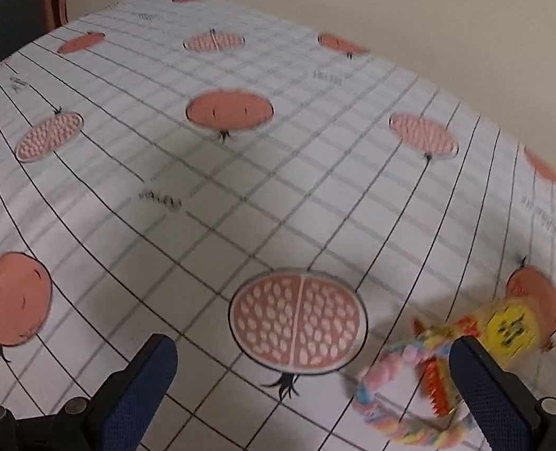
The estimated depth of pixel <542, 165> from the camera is twenty-nine centimetres.
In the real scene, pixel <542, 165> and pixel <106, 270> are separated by forty-four centimetres, point to point.
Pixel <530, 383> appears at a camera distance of fifteen centimetres.
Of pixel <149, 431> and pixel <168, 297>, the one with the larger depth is pixel <168, 297>.
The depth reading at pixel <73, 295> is fifteen centimetres.
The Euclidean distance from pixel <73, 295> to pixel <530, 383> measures twenty-nine centimetres.
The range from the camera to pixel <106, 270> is seventeen centimetres.
